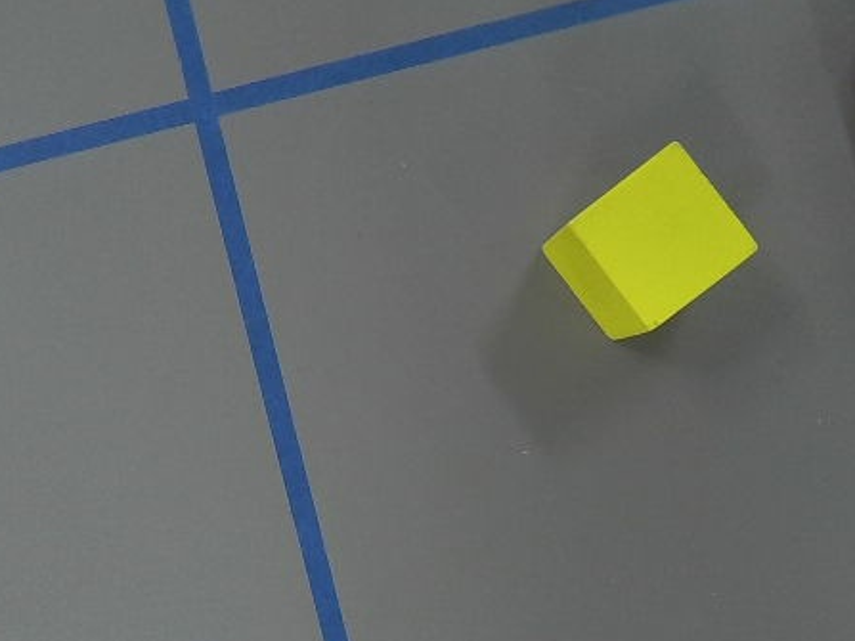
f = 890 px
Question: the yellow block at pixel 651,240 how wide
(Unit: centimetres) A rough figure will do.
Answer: about 6cm

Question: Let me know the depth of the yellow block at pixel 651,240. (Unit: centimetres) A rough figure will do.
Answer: about 32cm

